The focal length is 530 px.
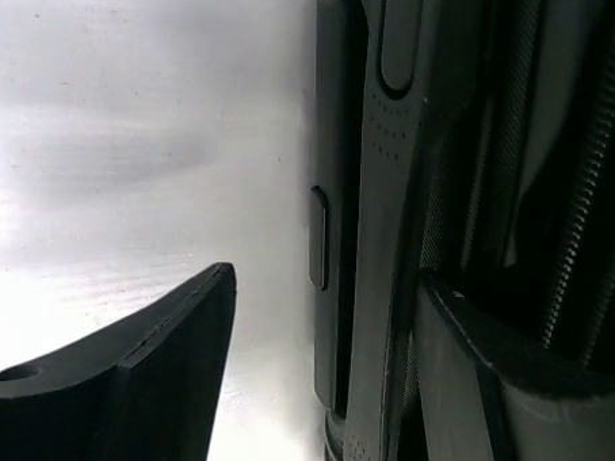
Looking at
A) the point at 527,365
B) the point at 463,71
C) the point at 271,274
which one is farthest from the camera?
the point at 271,274

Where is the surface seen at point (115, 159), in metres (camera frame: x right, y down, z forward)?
(-0.056, -0.021, 0.159)

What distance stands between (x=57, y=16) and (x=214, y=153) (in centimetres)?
5.9

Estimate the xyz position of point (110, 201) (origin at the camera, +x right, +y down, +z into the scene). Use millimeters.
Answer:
(-60, -9, 164)

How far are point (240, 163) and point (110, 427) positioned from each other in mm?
117

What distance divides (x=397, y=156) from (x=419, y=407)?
78mm

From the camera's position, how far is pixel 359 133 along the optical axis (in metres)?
0.150

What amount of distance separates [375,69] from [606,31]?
0.047 metres

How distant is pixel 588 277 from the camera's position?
102mm

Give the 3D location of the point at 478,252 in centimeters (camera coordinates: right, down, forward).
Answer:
(3.9, 0.5, 12.0)

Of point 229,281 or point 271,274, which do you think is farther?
point 271,274

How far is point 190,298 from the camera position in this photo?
4.56 inches

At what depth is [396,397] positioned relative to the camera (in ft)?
0.487

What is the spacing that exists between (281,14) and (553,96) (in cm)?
9.8

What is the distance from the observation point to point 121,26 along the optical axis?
14.3 centimetres

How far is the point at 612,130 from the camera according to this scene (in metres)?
0.090

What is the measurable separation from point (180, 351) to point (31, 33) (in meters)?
0.090

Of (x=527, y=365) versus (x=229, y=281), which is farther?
(x=229, y=281)

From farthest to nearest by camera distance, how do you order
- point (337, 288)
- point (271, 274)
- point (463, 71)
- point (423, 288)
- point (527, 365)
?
point (271, 274) → point (337, 288) → point (423, 288) → point (463, 71) → point (527, 365)

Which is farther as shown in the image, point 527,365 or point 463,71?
point 463,71

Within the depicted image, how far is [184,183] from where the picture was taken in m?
0.174

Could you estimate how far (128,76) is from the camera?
15.0cm

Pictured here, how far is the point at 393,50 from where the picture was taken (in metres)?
0.107
